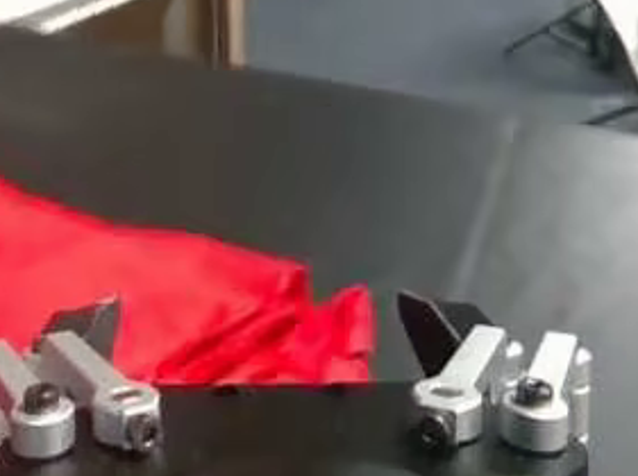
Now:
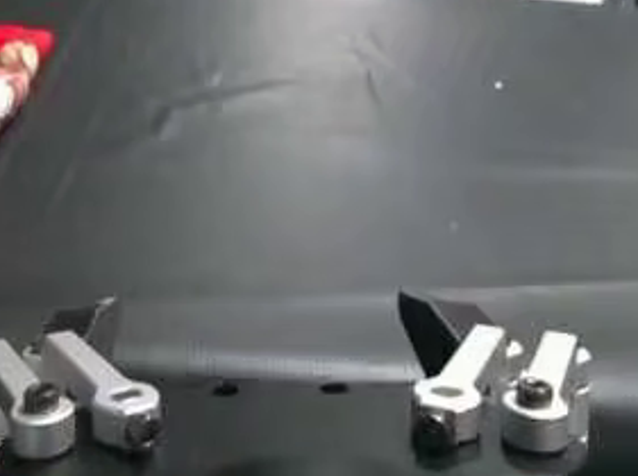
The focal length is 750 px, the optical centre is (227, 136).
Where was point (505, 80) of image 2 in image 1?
out of view
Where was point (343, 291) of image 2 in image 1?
out of view
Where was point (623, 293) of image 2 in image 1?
out of view
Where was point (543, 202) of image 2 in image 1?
out of view
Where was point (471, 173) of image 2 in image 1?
out of view
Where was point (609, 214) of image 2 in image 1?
out of view
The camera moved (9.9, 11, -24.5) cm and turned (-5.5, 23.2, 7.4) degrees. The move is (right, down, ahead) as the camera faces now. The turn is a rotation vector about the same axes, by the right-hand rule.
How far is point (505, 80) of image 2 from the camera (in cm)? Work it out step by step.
Same point in image 1: out of view, so can't triangulate
Estimated depth ≈ 61.1 cm
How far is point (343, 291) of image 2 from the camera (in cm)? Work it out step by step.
Same point in image 1: out of view, so can't triangulate
Estimated depth ≈ 37.3 cm
